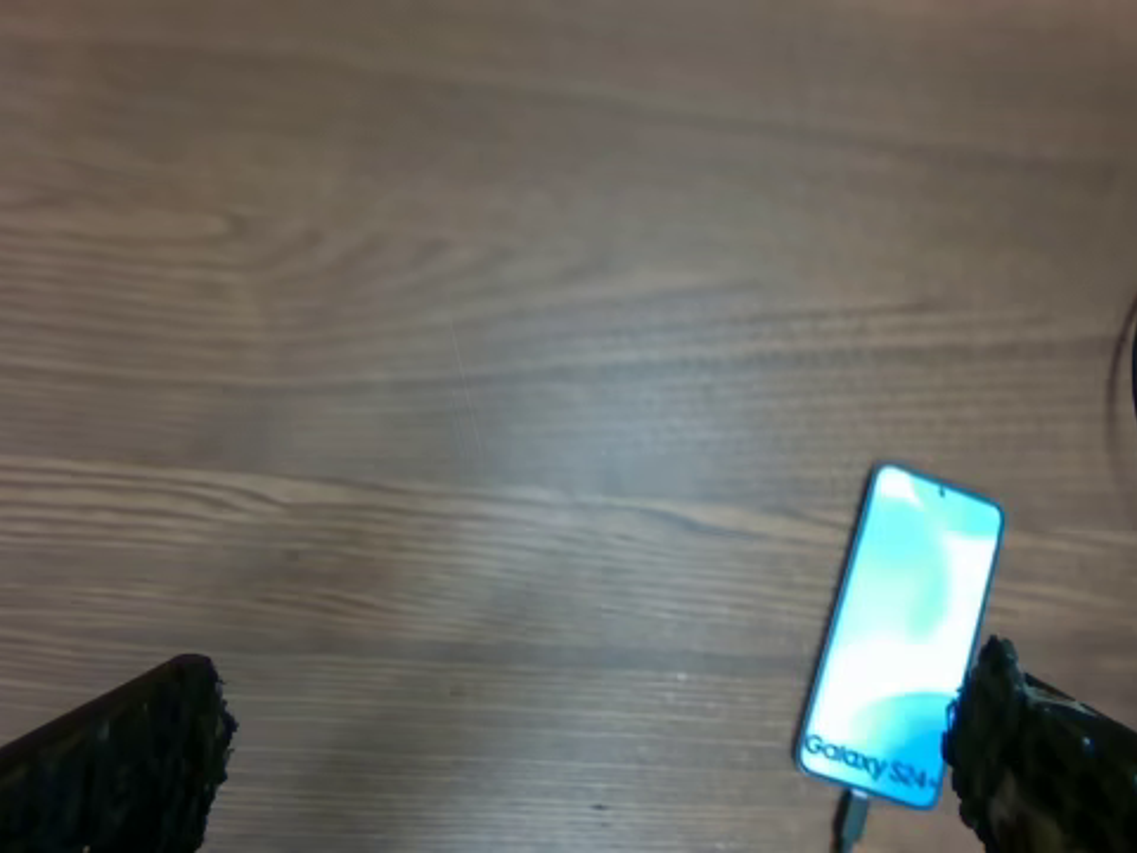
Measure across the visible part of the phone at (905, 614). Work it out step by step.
Real span ≈ 15.9 cm
Endpoints: (863, 790), (937, 481)
Span in pixels = √((937 − 863)² + (790 − 481)²) = 318 px
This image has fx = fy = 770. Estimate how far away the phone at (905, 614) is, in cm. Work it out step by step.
Depth = focal length × real span ÷ span in pixels = 770 × 15.9 ÷ 318 = 38.5 cm
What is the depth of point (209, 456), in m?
0.356
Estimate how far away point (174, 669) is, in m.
0.087
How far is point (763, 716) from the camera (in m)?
0.379
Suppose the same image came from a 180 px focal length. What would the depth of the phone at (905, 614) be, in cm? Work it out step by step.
Depth = focal length × real span ÷ span in pixels = 180 × 15.9 ÷ 318 = 9.0 cm
